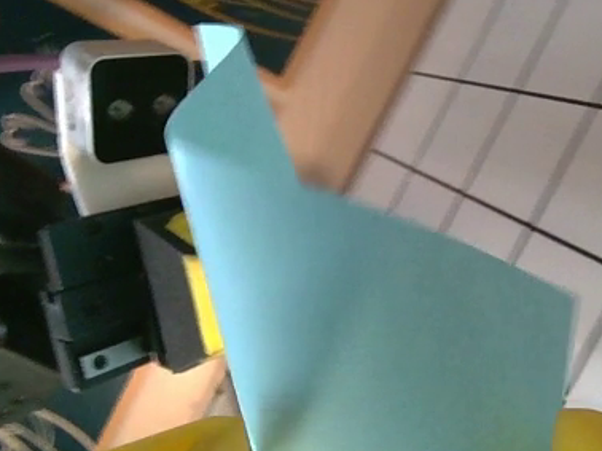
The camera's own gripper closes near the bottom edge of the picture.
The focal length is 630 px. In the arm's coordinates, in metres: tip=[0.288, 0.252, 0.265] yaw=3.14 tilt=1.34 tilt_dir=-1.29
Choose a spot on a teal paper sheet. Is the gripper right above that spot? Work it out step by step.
Teal paper sheet: pixel (395, 357)
Going straight down, the gripper lands at: (406, 449)
Error right in the image: about 0.006 m
Error up in the image: about 0.010 m
Image right, in the arm's axes = (cos(yaw), sin(yaw)) = (cos(3.14), sin(3.14)) = (-1.000, 0.002)
Image up, in the arm's axes = (-sin(yaw), cos(yaw)) = (-0.002, -1.000)
Move = error right * image right + error up * image up = 0.006 * (-1.000, 0.002) + 0.010 * (-0.002, -1.000) = (-0.006, -0.010) m
New position = tip + move = (0.288, 0.252) + (-0.006, -0.010) = (0.282, 0.242) m
Length of the move = sqrt((-0.006)^2 + (-0.010)^2) = 0.012 m
Lined up (within 0.02 m)? 0.012 < 0.02, so yes
